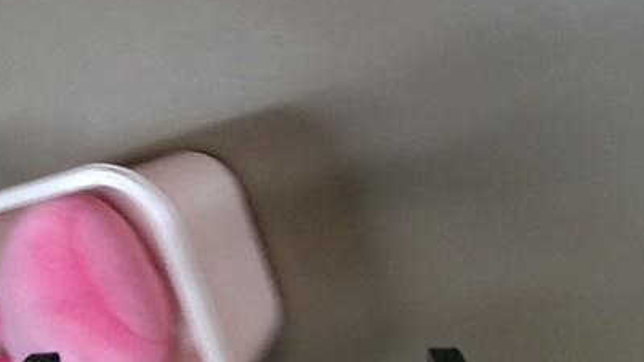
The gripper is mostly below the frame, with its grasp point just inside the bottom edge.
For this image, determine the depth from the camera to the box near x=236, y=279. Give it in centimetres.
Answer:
49.3
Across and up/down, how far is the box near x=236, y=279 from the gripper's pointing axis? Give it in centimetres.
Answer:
left 2.7 / down 9.2
